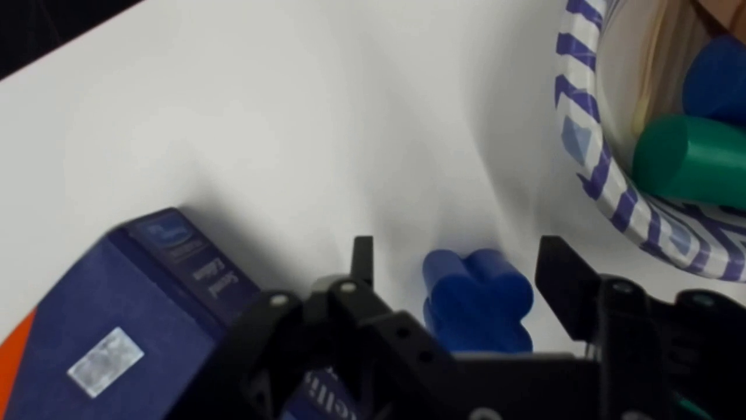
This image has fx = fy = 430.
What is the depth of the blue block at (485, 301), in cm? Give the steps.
Physical span ~ 4.1 cm
Edges: (425, 301), (533, 301)
Span in pixels = 533 - 425 = 108 px
Distance from the camera = focal length * physical span / span in pixels = 430 * 4.1 / 108 = 16.3 cm
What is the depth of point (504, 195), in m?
0.187
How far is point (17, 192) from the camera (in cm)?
18.7
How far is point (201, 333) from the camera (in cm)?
14.7
